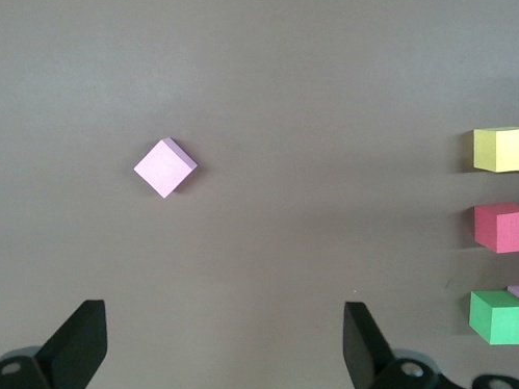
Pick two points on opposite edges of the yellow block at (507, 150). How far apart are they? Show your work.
True span ≈ 6.0 cm
Endpoints: (507, 128), (507, 171)
Span in the image = 171 - 128 = 43 px
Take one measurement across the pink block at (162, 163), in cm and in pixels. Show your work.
True span ≈ 6.1 cm
Endpoints: (150, 152), (181, 181)
Span in the image = sqrt((181 - 150)^2 + (181 - 152)^2) = 42 px
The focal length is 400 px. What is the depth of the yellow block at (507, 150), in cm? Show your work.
Distance from the camera = focal length * true span / span in the image = 400 * 6.0 / 43 = 55.8 cm
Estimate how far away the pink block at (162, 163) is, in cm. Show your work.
Distance from the camera = focal length * true span / span in the image = 400 * 6.1 / 42 = 58.1 cm
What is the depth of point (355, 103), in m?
0.625
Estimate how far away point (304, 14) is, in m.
0.607
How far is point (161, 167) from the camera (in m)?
0.580
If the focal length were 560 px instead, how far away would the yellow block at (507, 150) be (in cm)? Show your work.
Distance from the camera = focal length * true span / span in the image = 560 * 6.0 / 43 = 78.1 cm
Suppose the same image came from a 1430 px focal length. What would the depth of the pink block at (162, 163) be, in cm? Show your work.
Distance from the camera = focal length * true span / span in the image = 1430 * 6.1 / 42 = 207.7 cm
